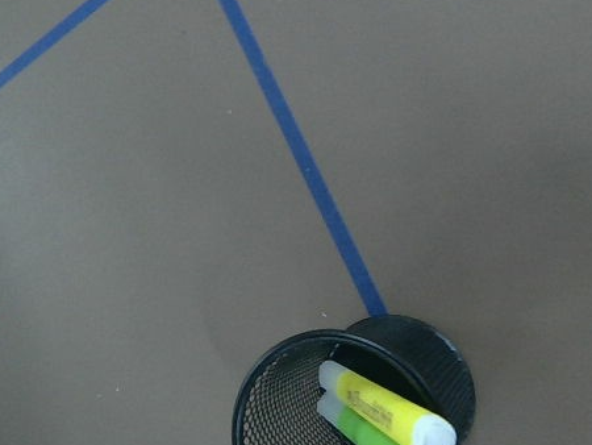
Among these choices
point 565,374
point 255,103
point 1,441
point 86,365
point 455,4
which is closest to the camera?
point 565,374

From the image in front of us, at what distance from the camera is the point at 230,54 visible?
0.364 meters

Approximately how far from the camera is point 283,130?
350 millimetres

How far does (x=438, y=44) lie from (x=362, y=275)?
0.127 meters

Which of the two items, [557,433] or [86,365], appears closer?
[557,433]

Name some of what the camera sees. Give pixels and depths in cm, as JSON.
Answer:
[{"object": "yellow highlighter", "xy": [386, 414], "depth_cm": 22.3}]

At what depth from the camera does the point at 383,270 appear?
1.064 ft

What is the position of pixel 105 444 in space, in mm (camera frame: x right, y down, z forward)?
(-124, 145, 389)

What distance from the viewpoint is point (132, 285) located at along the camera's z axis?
0.385m

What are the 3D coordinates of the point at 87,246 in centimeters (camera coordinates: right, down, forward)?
(-13.7, 1.6, 40.0)

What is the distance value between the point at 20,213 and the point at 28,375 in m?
0.113

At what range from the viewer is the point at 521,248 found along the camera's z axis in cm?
29.9

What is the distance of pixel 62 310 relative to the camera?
40.6 centimetres

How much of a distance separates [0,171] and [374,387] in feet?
1.052

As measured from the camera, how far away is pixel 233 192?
360mm

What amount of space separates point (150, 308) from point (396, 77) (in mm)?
202

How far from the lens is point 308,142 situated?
13.53 inches

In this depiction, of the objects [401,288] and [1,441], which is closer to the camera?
[401,288]
